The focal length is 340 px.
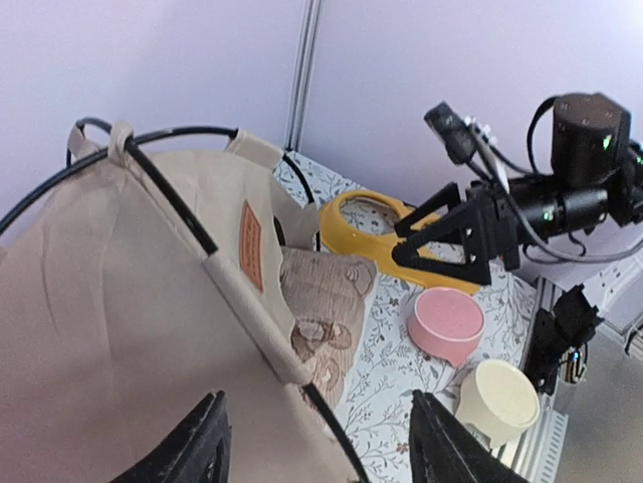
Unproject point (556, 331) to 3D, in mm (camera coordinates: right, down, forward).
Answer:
(415, 165, 484)

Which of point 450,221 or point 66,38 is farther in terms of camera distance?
point 66,38

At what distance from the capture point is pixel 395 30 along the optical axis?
0.632m

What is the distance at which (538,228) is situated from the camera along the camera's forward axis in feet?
0.811

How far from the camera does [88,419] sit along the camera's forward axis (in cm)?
14.5

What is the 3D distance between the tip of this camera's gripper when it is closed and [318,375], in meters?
0.217

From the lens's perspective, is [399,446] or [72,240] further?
[399,446]

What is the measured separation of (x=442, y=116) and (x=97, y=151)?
249 mm

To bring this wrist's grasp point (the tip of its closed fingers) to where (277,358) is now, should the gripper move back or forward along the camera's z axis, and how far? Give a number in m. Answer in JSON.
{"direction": "forward", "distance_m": 0.052}

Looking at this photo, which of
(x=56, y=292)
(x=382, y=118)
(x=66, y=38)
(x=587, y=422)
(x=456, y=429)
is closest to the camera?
(x=456, y=429)

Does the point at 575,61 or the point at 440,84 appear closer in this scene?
the point at 575,61

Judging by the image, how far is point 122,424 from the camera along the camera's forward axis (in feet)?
0.495

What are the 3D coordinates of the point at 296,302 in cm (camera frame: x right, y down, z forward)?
(-2.2, 6.8, 35.0)

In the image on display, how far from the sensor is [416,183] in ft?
2.575

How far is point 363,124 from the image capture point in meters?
0.797

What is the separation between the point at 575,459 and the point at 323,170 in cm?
81.8

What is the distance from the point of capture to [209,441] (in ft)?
0.249

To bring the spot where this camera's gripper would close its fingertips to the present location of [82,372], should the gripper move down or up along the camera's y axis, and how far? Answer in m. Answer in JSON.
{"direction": "down", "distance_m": 0.022}

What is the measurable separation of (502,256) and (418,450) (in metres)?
0.203

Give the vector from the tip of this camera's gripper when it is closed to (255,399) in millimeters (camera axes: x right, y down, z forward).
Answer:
(-31, 29, 61)

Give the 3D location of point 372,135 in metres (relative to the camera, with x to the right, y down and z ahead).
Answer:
(0.130, -0.244, 0.795)

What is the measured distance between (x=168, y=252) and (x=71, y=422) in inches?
4.77

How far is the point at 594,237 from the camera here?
1.854 feet

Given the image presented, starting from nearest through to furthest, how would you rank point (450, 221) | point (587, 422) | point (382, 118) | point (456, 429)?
1. point (456, 429)
2. point (450, 221)
3. point (587, 422)
4. point (382, 118)

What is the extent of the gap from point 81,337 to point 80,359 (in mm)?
13

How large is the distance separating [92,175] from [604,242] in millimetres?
830

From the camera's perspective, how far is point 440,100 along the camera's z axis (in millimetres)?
652
